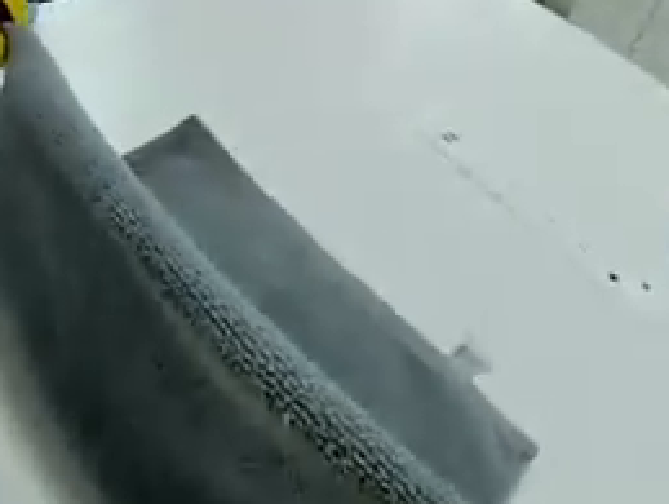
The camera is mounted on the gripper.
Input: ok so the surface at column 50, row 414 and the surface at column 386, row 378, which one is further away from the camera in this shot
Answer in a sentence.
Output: The surface at column 386, row 378 is the more distant one.
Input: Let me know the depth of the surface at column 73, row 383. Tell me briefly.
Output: Looks like 9.7 inches.
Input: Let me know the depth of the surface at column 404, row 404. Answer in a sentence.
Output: Its depth is about 11.4 inches.
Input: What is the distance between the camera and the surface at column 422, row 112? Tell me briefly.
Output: Roughly 20.8 inches from the viewpoint.
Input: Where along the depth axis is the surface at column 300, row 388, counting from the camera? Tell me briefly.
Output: Depth: 5.1 inches.
